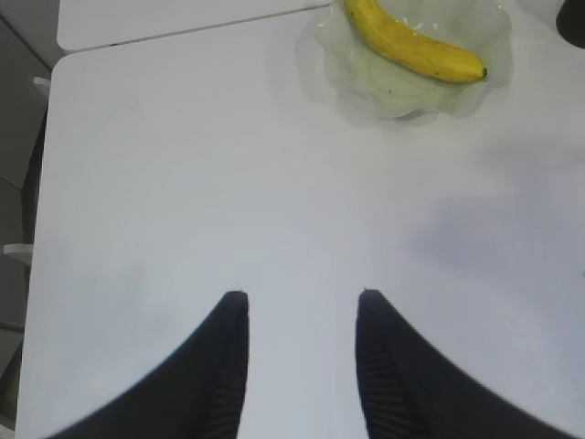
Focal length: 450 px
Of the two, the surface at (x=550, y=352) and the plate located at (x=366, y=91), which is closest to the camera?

the surface at (x=550, y=352)

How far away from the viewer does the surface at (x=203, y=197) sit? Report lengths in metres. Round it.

0.52 metres

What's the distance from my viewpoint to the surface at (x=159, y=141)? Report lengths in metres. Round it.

0.55 metres

